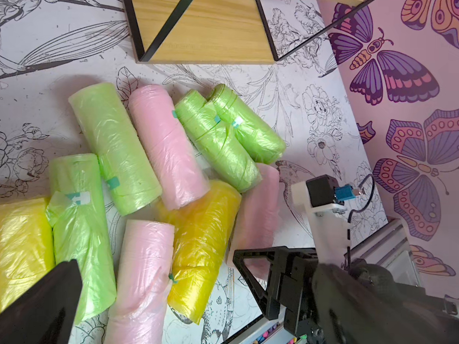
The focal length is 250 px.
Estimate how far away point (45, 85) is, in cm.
27.9
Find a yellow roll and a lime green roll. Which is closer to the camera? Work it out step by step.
Yellow roll: at (204, 219), depth ≈ 29.1 cm
Lime green roll: at (212, 134), depth ≈ 32.3 cm
Comparison: 29.1 < 32.3
Closer: yellow roll
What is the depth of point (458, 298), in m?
0.540
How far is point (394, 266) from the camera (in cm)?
54.1
